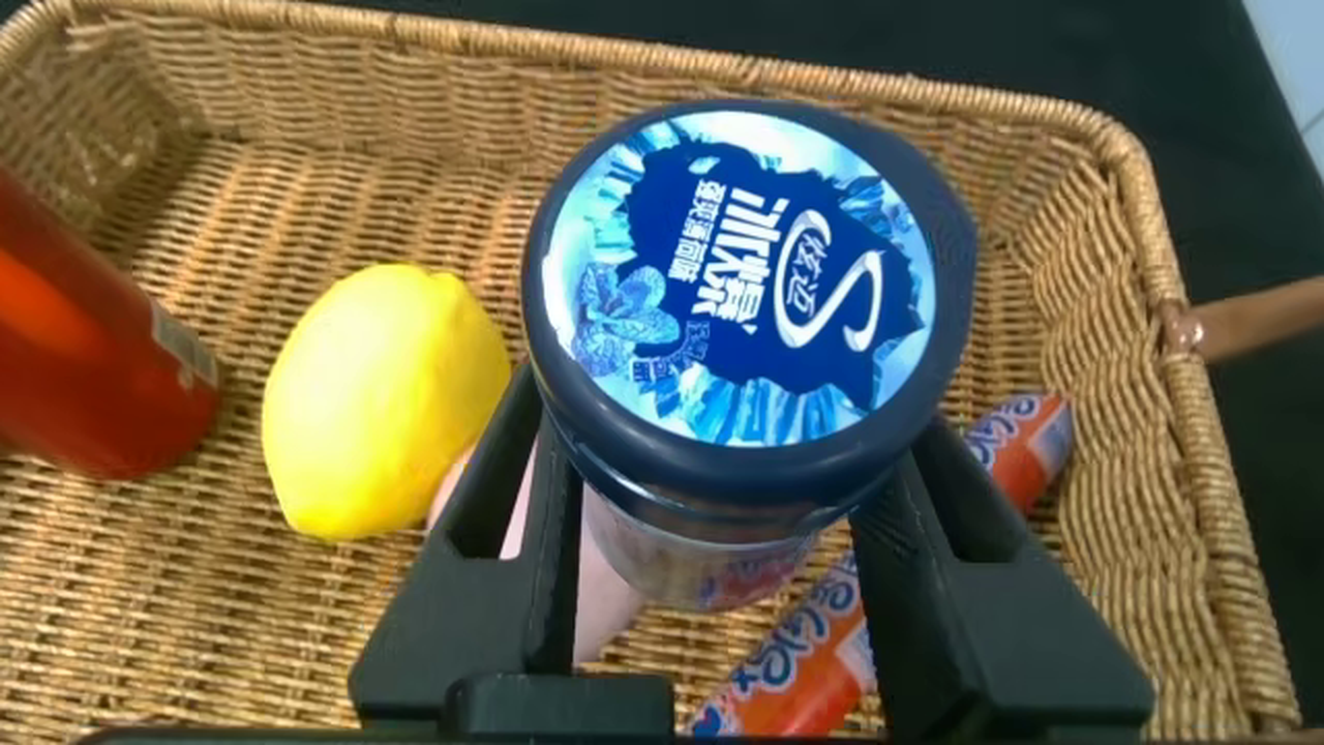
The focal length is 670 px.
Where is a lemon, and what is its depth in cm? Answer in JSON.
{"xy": [387, 379], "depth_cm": 18.2}
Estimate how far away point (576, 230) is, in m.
0.07
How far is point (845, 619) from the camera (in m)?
0.18
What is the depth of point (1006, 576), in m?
0.07
